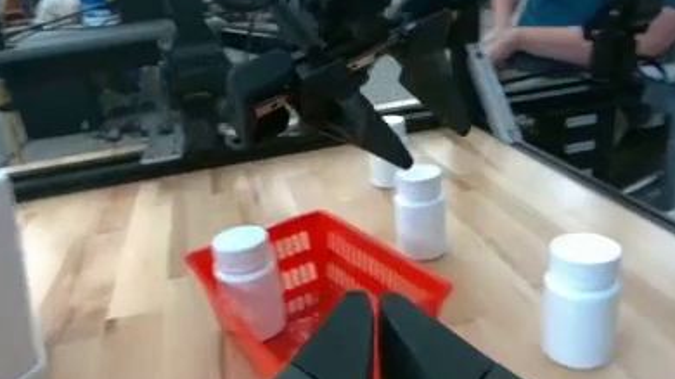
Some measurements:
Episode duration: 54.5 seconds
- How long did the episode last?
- 54.5 seconds
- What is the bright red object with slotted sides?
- A plastic basket
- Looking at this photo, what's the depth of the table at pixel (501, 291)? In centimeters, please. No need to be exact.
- 42 centimeters.
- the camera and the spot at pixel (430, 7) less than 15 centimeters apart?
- Nope.
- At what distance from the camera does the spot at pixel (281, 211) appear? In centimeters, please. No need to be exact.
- 58 centimeters.
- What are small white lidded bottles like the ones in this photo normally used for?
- They are normally used for storing pills or supplements.
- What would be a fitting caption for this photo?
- Robot grippers reach over a wooden table with white bottles and a red basket.
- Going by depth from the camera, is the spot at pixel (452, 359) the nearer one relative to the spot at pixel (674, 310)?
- Yep.
